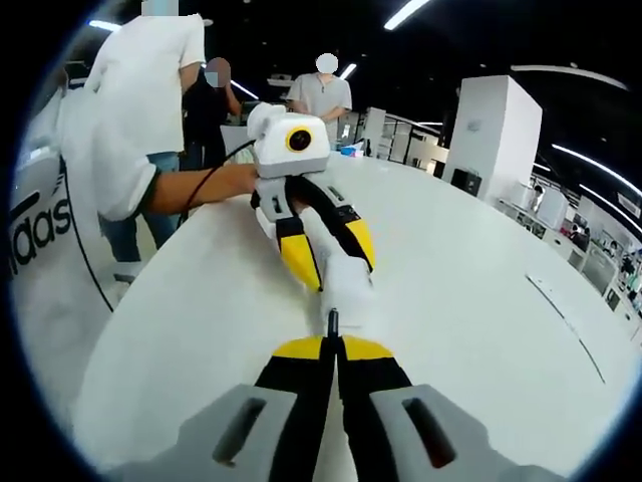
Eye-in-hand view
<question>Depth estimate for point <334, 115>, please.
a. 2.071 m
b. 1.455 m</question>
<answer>b</answer>
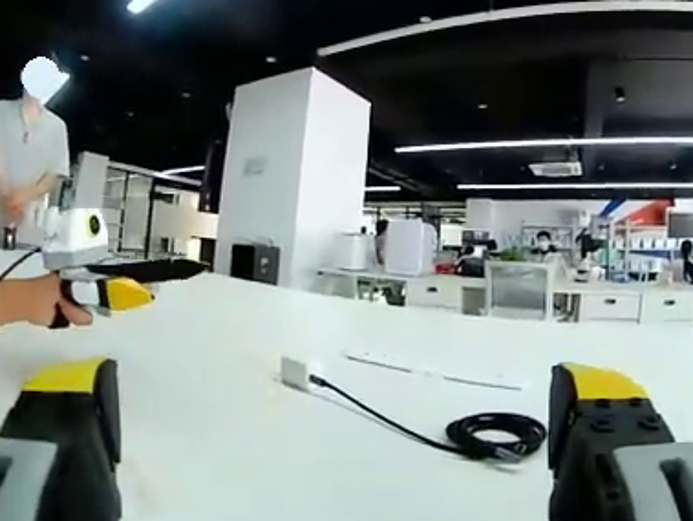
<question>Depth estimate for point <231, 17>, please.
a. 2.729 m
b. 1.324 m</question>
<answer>a</answer>
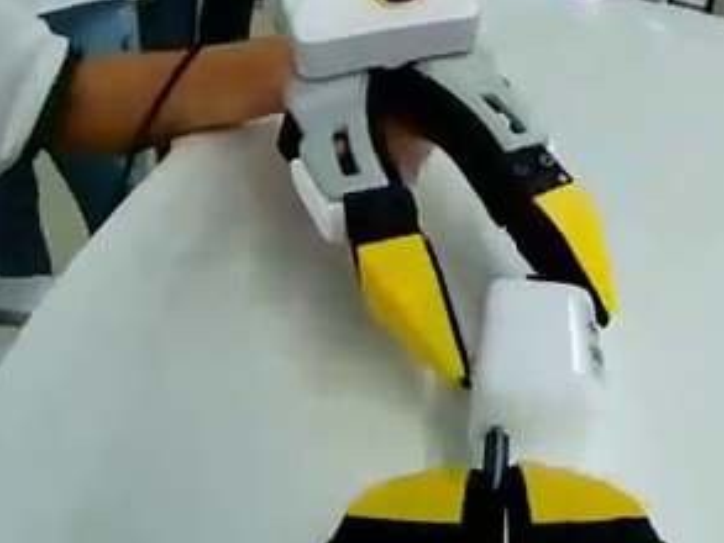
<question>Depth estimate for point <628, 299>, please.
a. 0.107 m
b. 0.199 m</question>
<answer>b</answer>
